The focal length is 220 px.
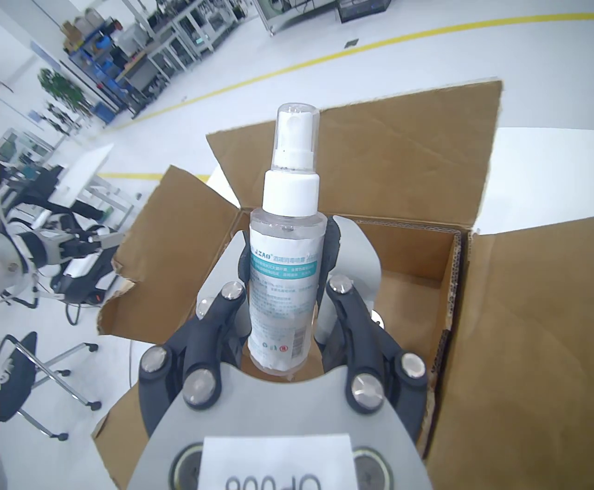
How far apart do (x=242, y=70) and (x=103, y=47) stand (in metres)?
3.80

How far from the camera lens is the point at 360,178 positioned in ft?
0.73

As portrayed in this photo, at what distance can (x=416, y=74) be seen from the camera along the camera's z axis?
1.39 meters

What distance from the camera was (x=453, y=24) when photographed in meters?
1.44

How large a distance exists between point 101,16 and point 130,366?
6491 millimetres

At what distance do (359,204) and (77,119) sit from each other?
7.84m

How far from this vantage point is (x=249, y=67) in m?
2.81

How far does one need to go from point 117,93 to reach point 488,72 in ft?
20.75

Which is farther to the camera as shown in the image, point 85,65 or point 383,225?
point 85,65

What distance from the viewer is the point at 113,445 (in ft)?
0.70

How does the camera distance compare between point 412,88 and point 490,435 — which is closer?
point 490,435

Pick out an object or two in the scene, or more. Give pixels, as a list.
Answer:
- spray bottle (285, 278)

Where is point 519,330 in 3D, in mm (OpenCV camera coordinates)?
(152, 60, 132)

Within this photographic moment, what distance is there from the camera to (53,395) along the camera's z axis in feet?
5.26

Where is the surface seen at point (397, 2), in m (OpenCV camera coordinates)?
(1.078, -2.273, 1.912)

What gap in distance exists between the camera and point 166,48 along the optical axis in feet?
13.21

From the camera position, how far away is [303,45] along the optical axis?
2365mm
